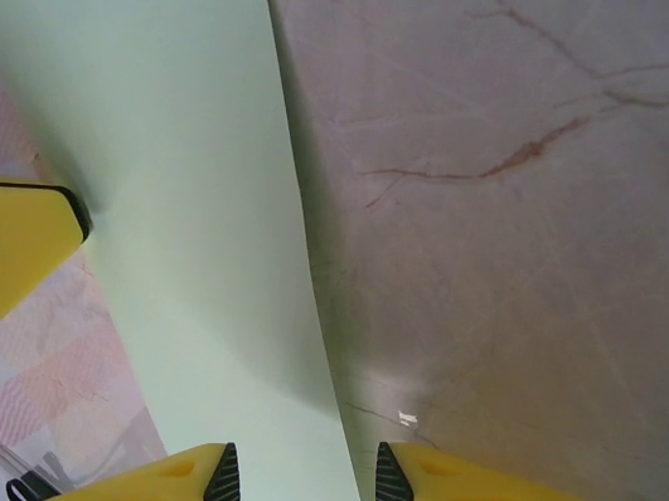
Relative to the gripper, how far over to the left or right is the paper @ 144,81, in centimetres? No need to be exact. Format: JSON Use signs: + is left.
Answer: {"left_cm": 3}
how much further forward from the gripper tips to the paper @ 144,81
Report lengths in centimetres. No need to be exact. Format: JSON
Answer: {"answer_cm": 3}
